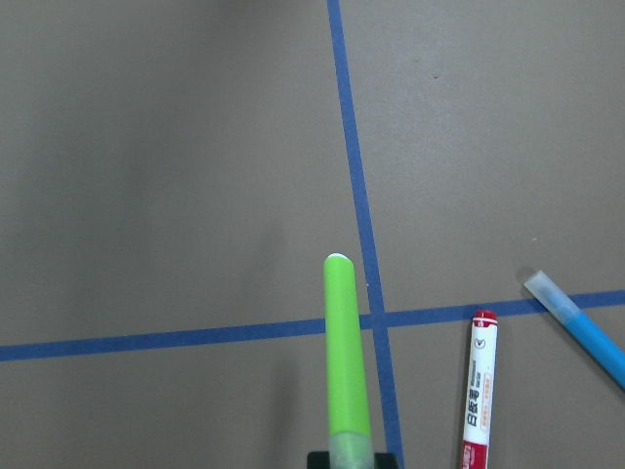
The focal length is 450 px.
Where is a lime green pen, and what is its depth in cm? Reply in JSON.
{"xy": [348, 405], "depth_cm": 14.4}
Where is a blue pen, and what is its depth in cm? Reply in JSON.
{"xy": [606, 352], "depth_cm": 27.8}
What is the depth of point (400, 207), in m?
0.316
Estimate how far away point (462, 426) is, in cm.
27.6
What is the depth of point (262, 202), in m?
0.314
